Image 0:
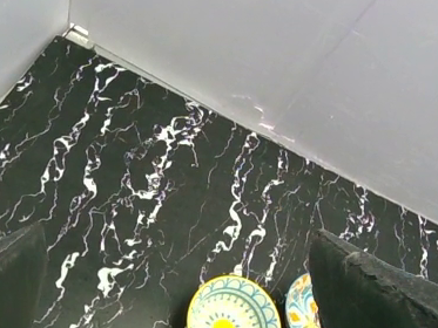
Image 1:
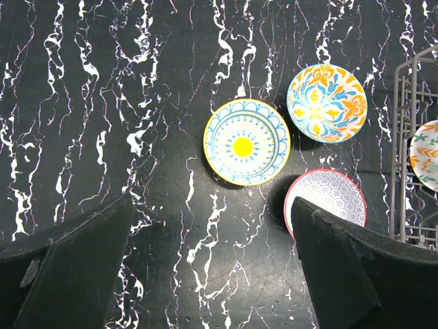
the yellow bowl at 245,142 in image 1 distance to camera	16 in
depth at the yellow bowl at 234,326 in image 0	24 in
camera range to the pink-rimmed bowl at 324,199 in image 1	16 in
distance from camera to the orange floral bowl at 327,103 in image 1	17 in
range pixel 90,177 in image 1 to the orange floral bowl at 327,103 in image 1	15 in
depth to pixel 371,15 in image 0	25 in
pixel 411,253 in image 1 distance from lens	3 in
